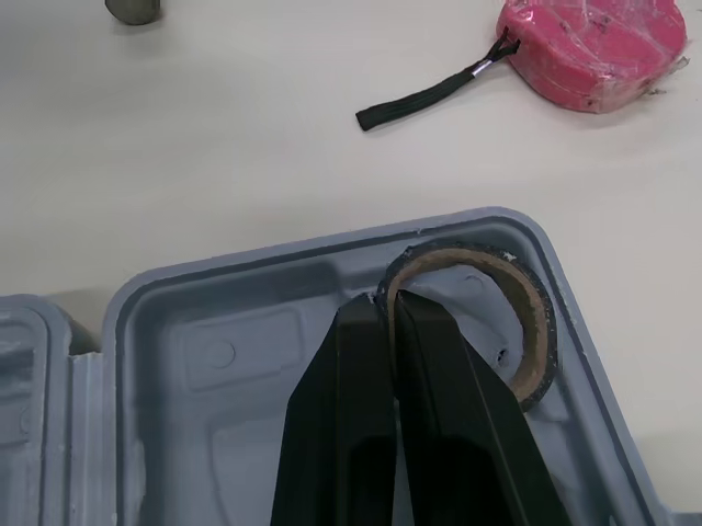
Relative to the camera, the tape roll located at (x=534, y=317) sits at a depth of 0.107 meters.
The spot at pixel (x=618, y=416) appears at a camera distance of 0.109 meters.
From the camera, the spot at pixel (x=213, y=454) is more distant than the spot at pixel (x=394, y=343) by 0.026 meters.
The 3D distance between the spot at pixel (x=213, y=454) and the spot at pixel (x=228, y=401) comes to 0.014 meters.
From the viewpoint of this photo, the spot at pixel (x=228, y=401) is 0.120 meters away.
The 3D distance between the spot at pixel (x=394, y=343) and the tape roll located at (x=534, y=317) comes to 0.042 meters.
The distance from the camera to the spot at pixel (x=168, y=58) comes out to 0.183 meters.
